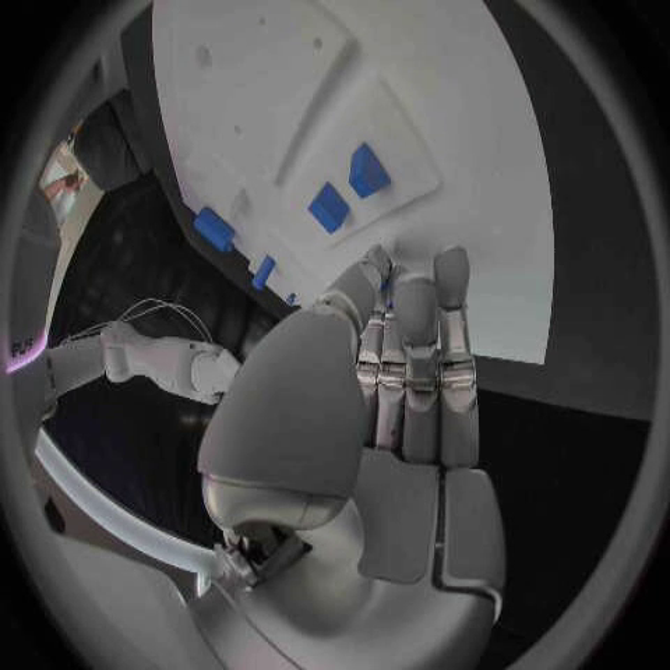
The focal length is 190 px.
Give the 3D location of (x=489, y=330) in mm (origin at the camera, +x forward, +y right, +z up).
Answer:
(134, 135, 3)

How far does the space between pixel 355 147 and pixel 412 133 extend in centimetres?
3.0

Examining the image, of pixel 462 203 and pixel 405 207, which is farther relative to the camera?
pixel 405 207

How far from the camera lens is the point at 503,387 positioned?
0.20 meters

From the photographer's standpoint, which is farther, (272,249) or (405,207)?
(272,249)

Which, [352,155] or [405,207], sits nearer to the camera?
[352,155]

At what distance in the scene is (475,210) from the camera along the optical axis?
75 millimetres

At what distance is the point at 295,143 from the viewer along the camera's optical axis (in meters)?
0.09

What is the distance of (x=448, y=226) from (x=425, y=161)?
38mm

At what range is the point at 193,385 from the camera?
32.4 cm

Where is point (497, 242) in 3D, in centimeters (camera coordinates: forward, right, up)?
(7.9, 9.2, 4.2)

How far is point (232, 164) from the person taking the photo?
0.415 ft

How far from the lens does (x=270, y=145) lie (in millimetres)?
96

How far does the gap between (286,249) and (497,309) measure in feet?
0.72

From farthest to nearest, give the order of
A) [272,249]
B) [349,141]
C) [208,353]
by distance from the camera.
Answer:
1. [208,353]
2. [272,249]
3. [349,141]

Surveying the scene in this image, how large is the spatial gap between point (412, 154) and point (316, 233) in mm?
107

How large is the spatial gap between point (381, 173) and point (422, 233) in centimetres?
4.4

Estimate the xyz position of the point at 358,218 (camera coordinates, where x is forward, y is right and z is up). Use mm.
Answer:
(117, 14, 63)

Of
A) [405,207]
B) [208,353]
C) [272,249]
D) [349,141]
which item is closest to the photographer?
[349,141]

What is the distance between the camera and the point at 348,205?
0.11 meters

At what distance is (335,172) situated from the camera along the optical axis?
3.75 inches

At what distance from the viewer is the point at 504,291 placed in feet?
0.32

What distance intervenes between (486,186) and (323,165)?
0.09 meters
